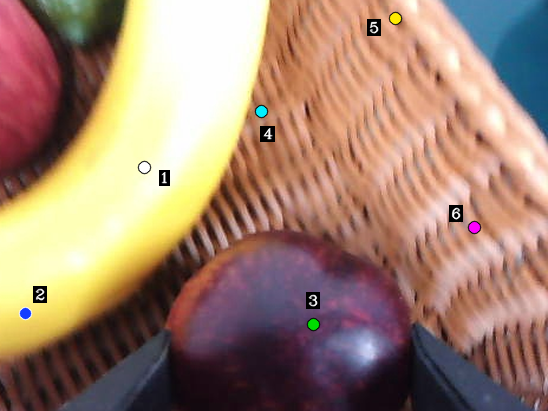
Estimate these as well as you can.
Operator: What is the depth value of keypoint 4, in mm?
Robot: Estimated at 197 millimeters.
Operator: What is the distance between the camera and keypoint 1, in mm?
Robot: Estimated at 143 millimeters.
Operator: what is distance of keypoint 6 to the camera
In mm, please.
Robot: Maybe 148 millimeters.
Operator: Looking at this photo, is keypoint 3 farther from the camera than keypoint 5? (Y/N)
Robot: N.
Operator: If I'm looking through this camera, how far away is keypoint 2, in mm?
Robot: I'd estimate 134 millimeters.
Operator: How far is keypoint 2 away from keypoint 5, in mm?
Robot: The distance is about 124 millimeters.
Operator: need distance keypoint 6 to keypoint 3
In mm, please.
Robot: roughly 69 millimeters
